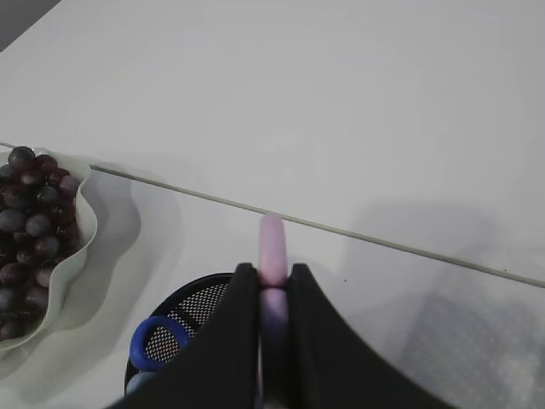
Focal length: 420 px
Q: What's nearer the camera in this picture, the spot at [404, 265] or the spot at [103, 79]?
A: The spot at [404, 265], by the look of it.
Q: From the camera, how far is the spot at [120, 200]?
A: Its depth is about 0.408 m.
Q: Estimate the camera's range to the spot at [521, 146].
A: The spot at [521, 146] sits about 0.335 m away.
Q: is the spot at [513, 82] more distant from the lens than the spot at [11, 117]
A: no
